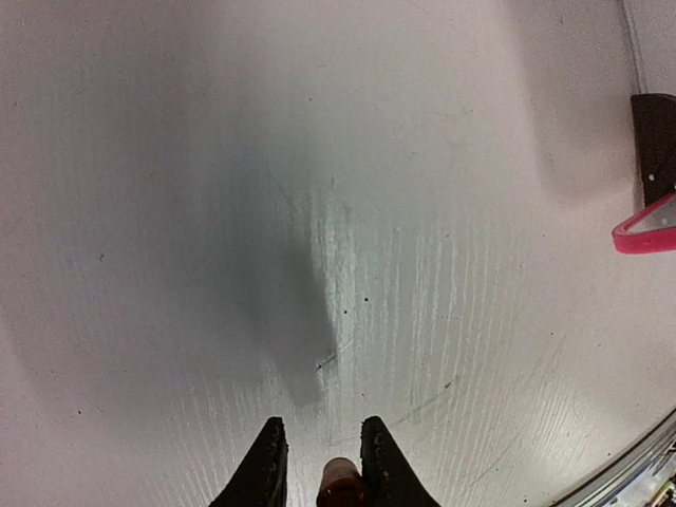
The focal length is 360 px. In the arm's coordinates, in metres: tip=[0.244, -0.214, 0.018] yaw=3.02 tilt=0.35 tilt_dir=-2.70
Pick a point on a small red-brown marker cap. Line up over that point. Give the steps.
Small red-brown marker cap: pixel (340, 484)
Where the gripper would land: (330, 429)
Error right in the picture ≈ -0.004 m
Error up in the picture ≈ 0.002 m
Picture right, in the arm's axes = (cos(yaw), sin(yaw)) = (cos(3.02), sin(3.02)) = (-0.993, 0.121)
Picture up, in the arm's axes = (-sin(yaw), cos(yaw)) = (-0.121, -0.993)
Move = error right × picture right + error up × picture up = -0.004 × (-0.993, 0.121) + 0.002 × (-0.121, -0.993) = (0.004, -0.002) m
Goal = tip + move = (0.244, -0.214) + (0.004, -0.002) = (0.248, -0.216) m
Length of the move = √(0.004² + (-0.002)²) = 0.004 m
Already lined up (within 0.02 m)? 0.004 < 0.02, so yes
